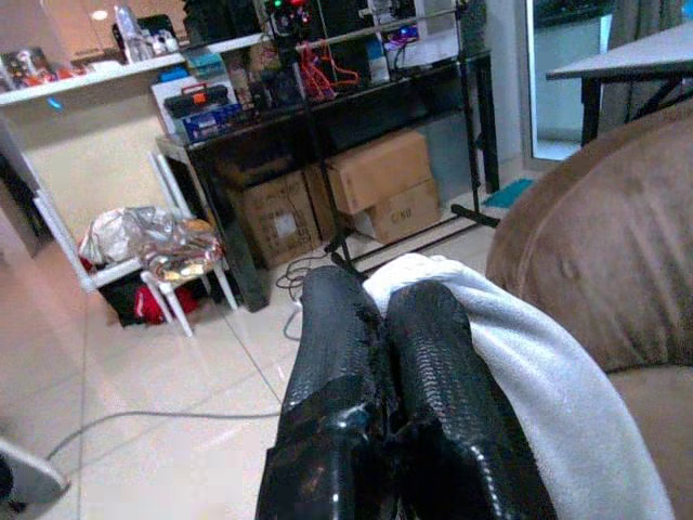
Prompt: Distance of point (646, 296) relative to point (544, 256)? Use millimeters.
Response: Close to 141 millimeters.

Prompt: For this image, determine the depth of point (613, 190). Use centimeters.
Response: 56.8 centimeters from the camera.

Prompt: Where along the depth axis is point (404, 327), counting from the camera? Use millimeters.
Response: 75 millimeters from the camera.

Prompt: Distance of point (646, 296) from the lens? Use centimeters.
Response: 56.8 centimeters or so.

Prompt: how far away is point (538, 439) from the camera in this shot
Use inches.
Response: Around 3.3 inches.

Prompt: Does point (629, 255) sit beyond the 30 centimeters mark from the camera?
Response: yes

